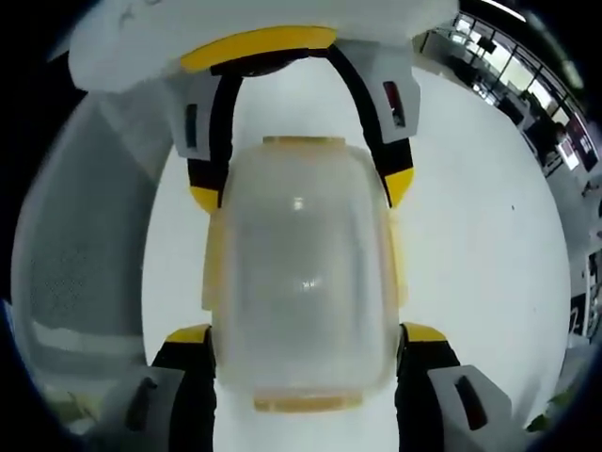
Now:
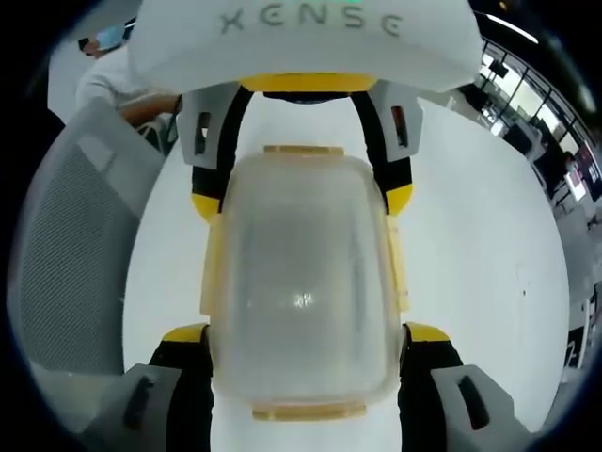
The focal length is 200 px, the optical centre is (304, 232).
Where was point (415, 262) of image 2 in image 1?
hidden
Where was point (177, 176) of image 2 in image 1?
hidden
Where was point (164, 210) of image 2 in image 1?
hidden
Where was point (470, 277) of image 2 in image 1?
[456, 178]
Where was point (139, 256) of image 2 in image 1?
[171, 172]
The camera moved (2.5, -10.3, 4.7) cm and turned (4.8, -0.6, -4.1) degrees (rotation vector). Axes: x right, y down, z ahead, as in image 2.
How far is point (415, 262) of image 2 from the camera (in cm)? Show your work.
Same point in image 1: hidden, so can't triangulate
Depth by eye ≈ 19.1 cm
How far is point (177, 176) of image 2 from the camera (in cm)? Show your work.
Same point in image 1: hidden, so can't triangulate
Depth by eye ≈ 22.2 cm
